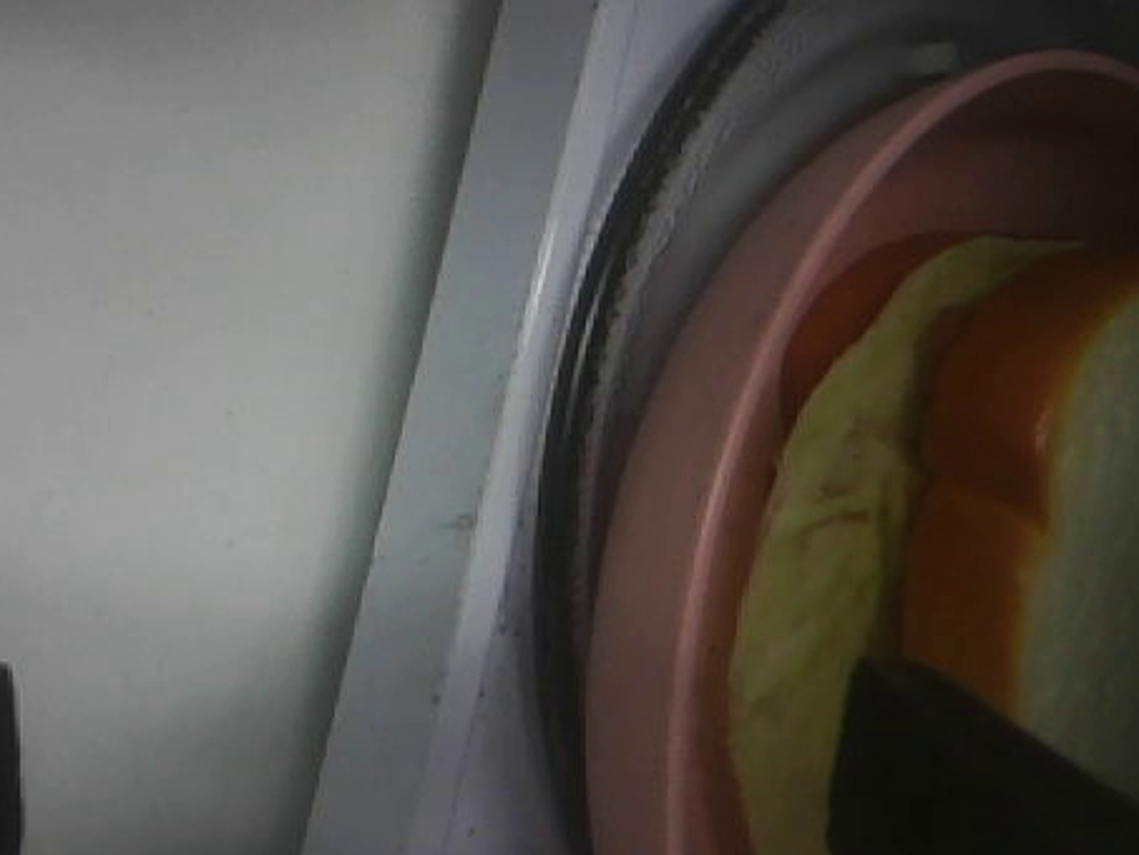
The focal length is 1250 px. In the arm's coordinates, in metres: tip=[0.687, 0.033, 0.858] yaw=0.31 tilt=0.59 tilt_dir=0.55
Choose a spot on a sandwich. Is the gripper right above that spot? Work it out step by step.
Sandwich: at (1072, 479)
Going straight down, the gripper lands at: (50, 482)
Error right in the image ≈ 0.126 m
Error up in the image ≈ 0.007 m
Image right, in the arm's axes = (cos(yaw), sin(yaw)) = (cos(0.31), sin(0.31)) = (0.952, 0.305)
Image up, in the arm's axes = (-sin(yaw), cos(yaw)) = (-0.305, 0.952)
Move = error right × image right + error up × image up = 0.126 × (0.952, 0.305) + 0.007 × (-0.305, 0.952) = (0.118, 0.045) m
Target = tip + move = (0.687, 0.033) + (0.118, 0.045) = (0.805, 0.078) m
Distance to move = √(0.118² + 0.045²) = 0.126 m
Lined up (within 0.02 m)? 0.126 ≥ 0.02, so no
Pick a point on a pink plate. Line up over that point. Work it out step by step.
Pink plate: at (682, 629)
Going straight down, the gripper lands at: (50, 482)
Error right in the image ≈ 0.058 m
Error up in the image ≈ -0.009 m
Image right, in the arm's axes = (cos(yaw), sin(yaw)) = (cos(0.31), sin(0.31)) = (0.952, 0.305)
Image up, in the arm's axes = (-sin(yaw), cos(yaw)) = (-0.305, 0.952)
Move = error right × image right + error up × image up = 0.058 × (0.952, 0.305) + (-0.009) × (-0.305, 0.952) = (0.058, 0.009) m
Target = tip + move = (0.687, 0.033) + (0.058, 0.009) = (0.745, 0.042) m
Distance to move = √(0.058² + 0.009²) = 0.059 m
Lined up already (within 0.02 m)? 0.059 ≥ 0.02, so no
